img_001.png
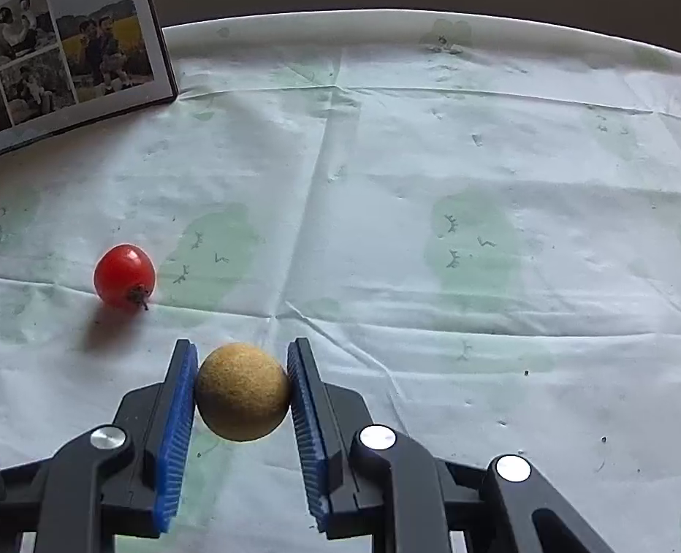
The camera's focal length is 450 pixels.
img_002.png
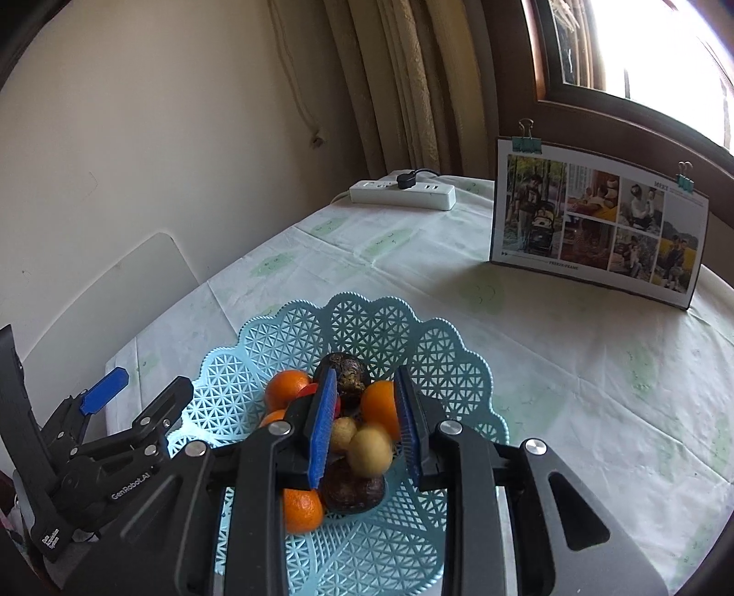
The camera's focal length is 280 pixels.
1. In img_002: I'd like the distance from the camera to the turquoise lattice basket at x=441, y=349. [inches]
7.2
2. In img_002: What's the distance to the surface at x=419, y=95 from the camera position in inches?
20.7
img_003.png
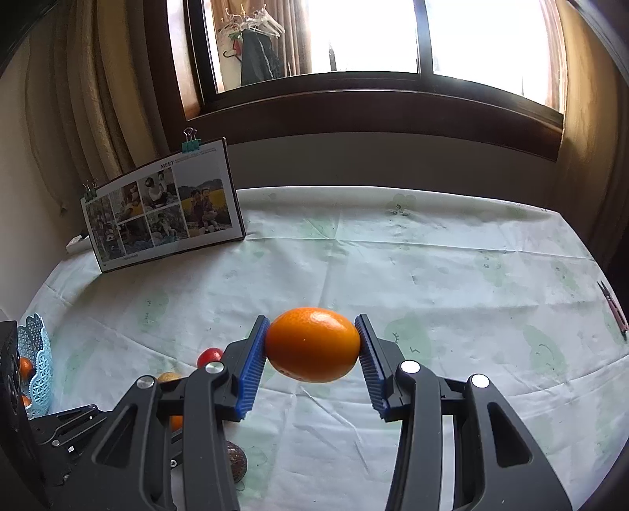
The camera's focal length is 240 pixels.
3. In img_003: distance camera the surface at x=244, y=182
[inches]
27.2
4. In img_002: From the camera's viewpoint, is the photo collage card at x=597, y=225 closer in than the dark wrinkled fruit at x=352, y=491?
No
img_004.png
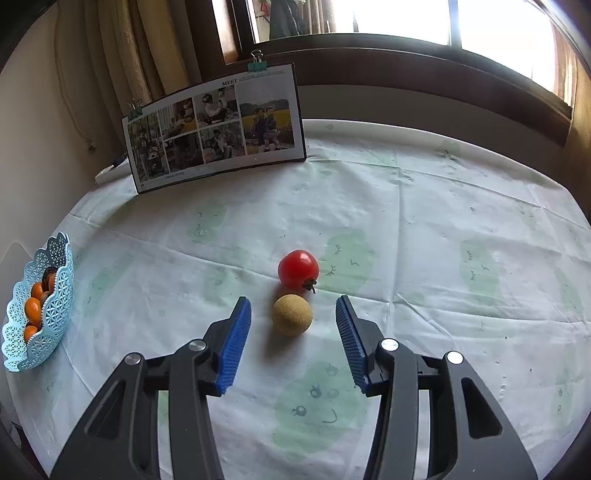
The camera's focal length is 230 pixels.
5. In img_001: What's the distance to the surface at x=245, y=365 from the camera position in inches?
4.3
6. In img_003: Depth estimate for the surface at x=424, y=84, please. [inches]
19.8
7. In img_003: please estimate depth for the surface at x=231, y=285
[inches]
10.3
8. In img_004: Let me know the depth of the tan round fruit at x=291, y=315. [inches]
5.2
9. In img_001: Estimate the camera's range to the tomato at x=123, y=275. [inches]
6.9
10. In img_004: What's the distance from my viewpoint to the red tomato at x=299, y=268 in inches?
6.1
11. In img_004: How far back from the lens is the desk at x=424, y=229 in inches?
7.4
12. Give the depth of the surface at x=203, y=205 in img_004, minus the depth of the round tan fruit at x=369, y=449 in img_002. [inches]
4.9
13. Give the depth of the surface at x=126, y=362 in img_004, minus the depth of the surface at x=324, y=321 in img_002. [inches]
-6.7
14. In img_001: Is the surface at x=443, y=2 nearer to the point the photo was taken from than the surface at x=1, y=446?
No
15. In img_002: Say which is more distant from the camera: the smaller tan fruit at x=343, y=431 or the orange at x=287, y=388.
orange
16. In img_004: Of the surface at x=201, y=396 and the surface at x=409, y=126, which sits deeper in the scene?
surface at x=409, y=126
